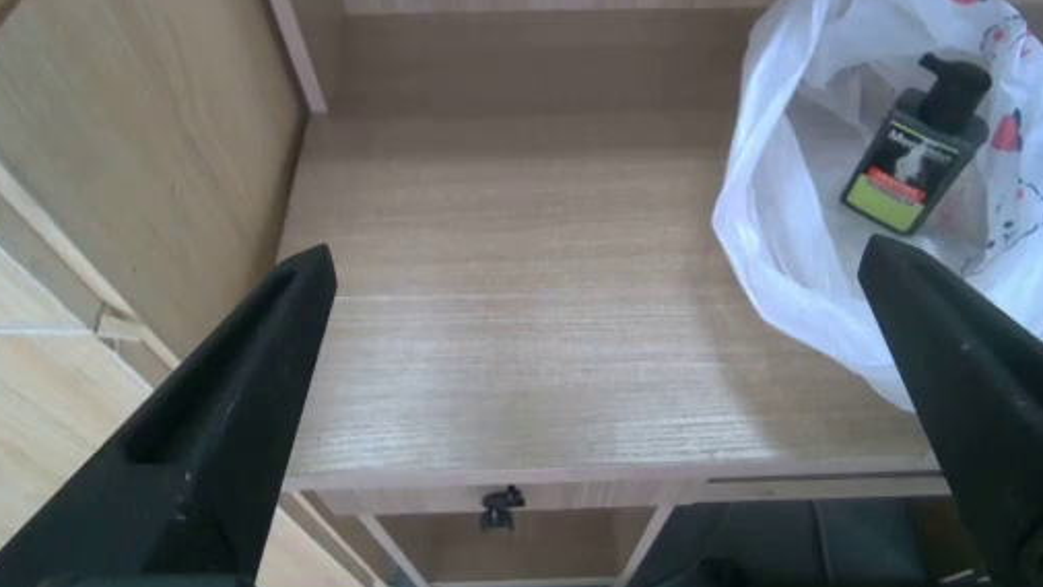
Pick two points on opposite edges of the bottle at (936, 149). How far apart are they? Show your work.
Actual span ≈ 6.2 cm
Opposite edges: (885, 119), (964, 166)
Apparent span = sqrt((964 - 885)^2 + (166 - 119)^2) = 92 px
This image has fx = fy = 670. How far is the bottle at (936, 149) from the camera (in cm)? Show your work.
Distance = focal length * actual span / apparent span = 670 * 6.2 / 92 = 45.2 cm
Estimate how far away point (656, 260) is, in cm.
51.1
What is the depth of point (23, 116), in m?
0.283
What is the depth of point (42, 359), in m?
0.373
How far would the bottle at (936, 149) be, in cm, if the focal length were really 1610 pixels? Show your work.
Distance = focal length * actual span / apparent span = 1610 * 6.2 / 92 = 108.5 cm
